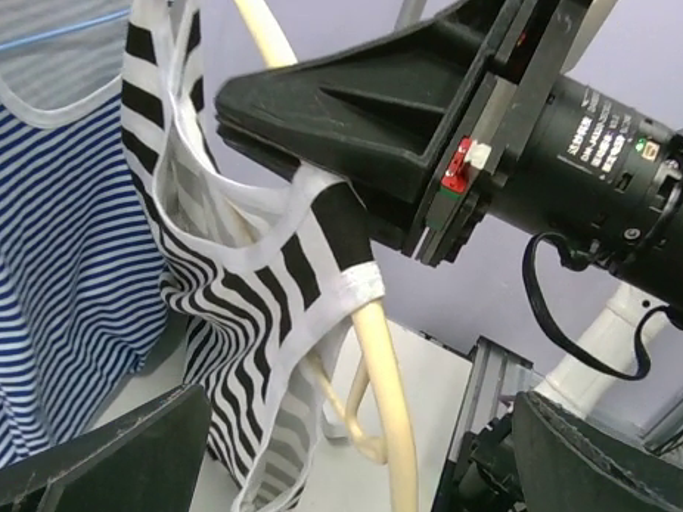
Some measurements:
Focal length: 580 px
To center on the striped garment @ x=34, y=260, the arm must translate left.
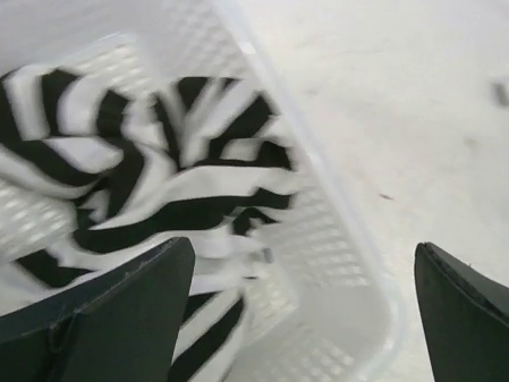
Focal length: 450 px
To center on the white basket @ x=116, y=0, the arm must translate left.
